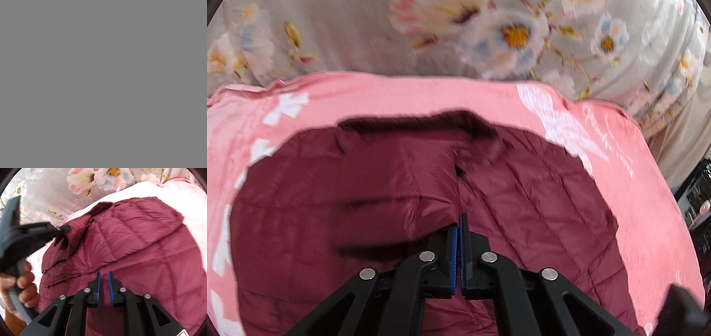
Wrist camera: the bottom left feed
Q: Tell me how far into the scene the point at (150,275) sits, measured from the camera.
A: Around 8.9cm.
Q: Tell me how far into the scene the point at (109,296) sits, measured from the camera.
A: Around 10.4cm.
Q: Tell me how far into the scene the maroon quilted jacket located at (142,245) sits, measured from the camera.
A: Around 12.1cm.
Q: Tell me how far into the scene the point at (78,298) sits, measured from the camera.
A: Around 6.2cm.
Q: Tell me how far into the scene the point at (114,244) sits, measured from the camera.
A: Around 15.4cm.
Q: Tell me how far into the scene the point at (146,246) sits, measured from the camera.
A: Around 11.6cm.
